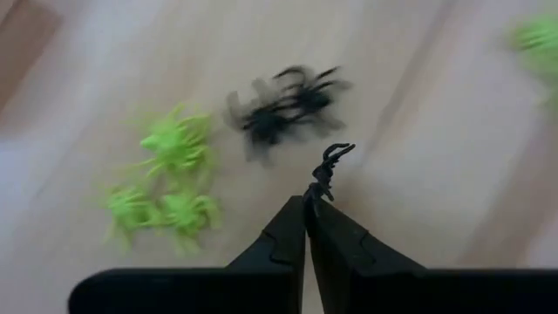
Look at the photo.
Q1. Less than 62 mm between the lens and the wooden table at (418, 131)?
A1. No

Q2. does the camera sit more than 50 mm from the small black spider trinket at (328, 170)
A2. Yes

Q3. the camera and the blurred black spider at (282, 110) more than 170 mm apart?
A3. No

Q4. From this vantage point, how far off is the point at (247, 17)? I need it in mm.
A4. Roughly 120 mm

